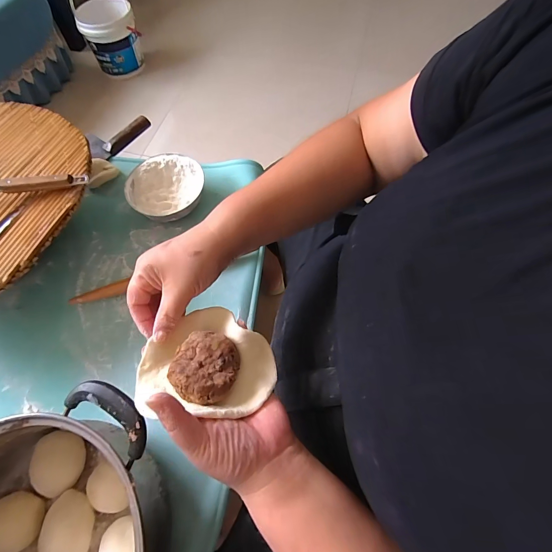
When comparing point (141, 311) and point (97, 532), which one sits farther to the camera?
point (97, 532)

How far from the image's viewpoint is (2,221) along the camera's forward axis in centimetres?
41.6

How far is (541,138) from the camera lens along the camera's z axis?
0.581 feet

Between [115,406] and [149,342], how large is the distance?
0.09 m

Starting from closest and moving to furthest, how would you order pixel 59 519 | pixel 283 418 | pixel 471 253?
pixel 471 253 → pixel 283 418 → pixel 59 519

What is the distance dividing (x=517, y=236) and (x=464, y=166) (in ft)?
0.18

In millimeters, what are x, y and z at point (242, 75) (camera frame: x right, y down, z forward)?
(-203, -1158, 1700)

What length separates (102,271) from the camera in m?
0.53

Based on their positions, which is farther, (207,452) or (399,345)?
(207,452)

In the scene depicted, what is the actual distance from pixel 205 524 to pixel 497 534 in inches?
14.13

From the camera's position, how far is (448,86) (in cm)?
23.7

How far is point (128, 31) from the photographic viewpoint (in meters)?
1.34

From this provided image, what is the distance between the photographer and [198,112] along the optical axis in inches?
65.76

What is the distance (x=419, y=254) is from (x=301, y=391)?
18.5cm

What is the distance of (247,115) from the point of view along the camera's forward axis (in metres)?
1.78

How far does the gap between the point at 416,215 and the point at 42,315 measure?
1.900ft

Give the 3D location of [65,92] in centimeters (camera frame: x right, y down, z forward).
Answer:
(-111.8, -97.0, 146.7)

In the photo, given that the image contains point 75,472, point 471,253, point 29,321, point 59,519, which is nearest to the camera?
point 471,253

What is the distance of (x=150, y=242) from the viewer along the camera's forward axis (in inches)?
21.93

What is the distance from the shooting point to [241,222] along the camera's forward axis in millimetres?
278

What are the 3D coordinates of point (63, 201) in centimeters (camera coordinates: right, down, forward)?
(-32.6, -11.5, 43.8)

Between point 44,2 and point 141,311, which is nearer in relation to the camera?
point 141,311

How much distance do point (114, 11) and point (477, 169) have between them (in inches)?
74.40
